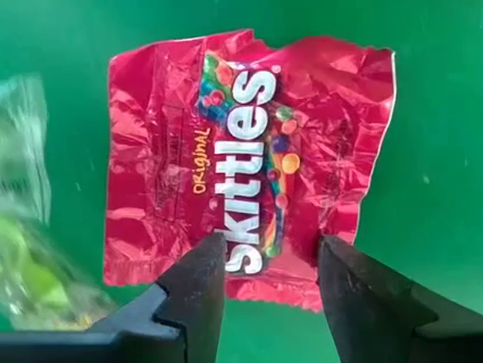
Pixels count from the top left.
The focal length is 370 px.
What two moves in the plane perpendicular to the gripper's axis would put the TCP in line with the red candy wrapper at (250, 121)? Write numbers in words.
Nine millimetres to the left; thirty-seven millimetres up

If the hand keeps moving straight where it points, how far until the fingertips are level with the red candy wrapper? Write numbers in words.
Eleven millimetres

